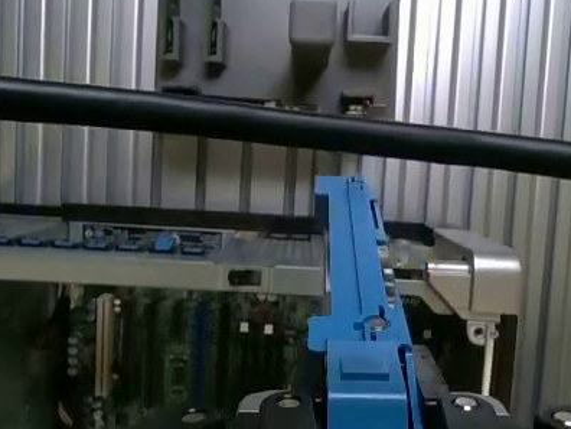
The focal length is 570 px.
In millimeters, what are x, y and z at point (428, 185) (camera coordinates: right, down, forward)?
(129, -26, 502)

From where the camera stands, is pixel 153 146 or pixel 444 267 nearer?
pixel 444 267

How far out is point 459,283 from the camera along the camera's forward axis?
13.52 inches

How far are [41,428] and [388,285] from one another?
1.377ft

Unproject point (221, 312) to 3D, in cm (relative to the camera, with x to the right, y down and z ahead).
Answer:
(-5.5, 8.5, 49.7)

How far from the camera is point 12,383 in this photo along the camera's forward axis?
0.428 m

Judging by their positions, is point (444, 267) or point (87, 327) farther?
point (87, 327)

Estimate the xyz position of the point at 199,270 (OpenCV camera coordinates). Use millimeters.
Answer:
(-51, 33, 343)

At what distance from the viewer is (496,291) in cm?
34.0

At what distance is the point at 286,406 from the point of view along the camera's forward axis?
10.9 centimetres

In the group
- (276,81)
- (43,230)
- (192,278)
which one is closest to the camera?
(192,278)

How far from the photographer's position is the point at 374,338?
138mm

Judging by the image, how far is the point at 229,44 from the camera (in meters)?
0.485

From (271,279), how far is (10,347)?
0.214m

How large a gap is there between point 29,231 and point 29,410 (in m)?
0.143

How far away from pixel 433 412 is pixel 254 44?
42.0 centimetres

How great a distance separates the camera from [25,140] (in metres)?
0.506

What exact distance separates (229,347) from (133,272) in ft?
0.599

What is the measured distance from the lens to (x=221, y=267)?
343mm

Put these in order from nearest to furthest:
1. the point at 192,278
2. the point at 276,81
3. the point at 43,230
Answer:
the point at 192,278 → the point at 43,230 → the point at 276,81

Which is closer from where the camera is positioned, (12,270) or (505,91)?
(12,270)

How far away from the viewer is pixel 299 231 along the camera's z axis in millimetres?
494

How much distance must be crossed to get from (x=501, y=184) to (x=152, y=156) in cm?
31.2
